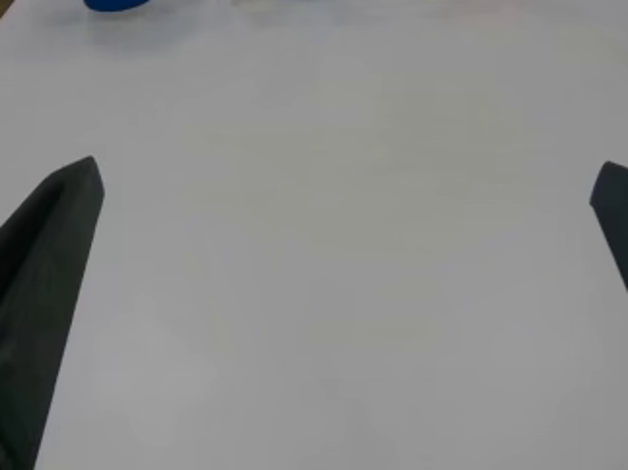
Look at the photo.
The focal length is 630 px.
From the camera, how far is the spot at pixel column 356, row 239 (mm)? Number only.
314
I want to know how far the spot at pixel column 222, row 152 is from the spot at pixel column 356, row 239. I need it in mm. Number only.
105
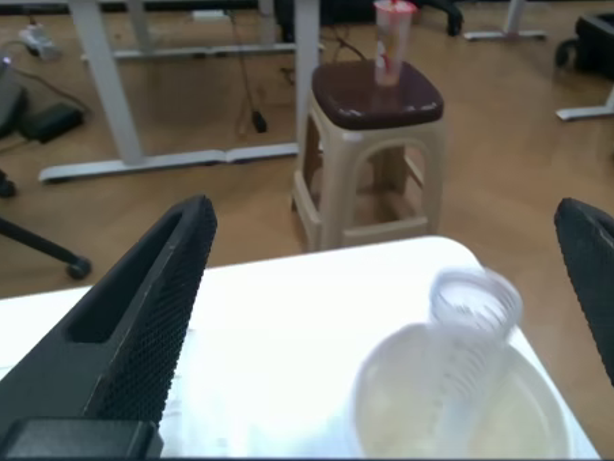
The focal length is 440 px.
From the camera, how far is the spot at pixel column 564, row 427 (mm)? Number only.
140
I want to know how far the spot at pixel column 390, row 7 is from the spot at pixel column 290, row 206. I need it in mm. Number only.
684
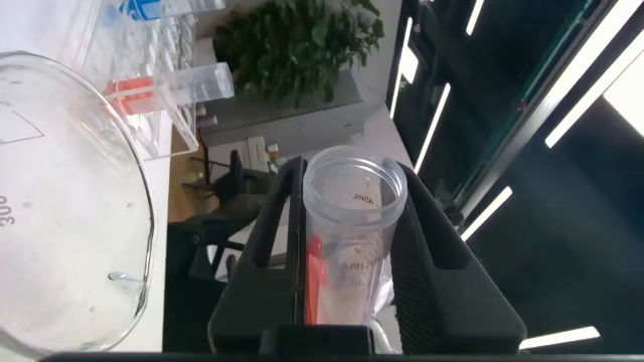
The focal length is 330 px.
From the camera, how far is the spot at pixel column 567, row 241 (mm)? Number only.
3376
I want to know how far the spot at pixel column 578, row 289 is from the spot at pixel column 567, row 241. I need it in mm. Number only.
523
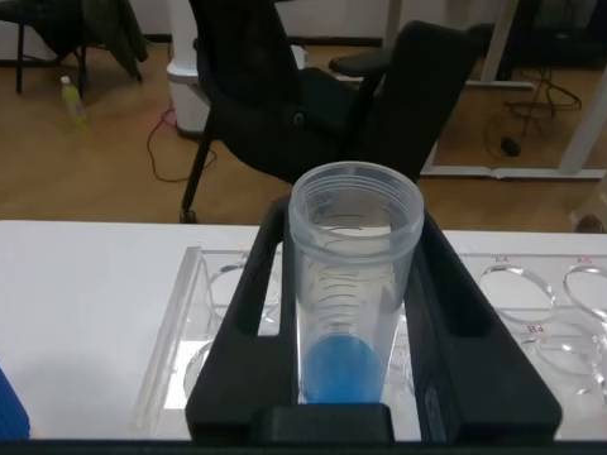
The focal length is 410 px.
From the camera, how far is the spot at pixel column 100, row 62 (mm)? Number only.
2475
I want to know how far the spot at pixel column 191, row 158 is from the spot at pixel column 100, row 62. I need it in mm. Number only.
1316
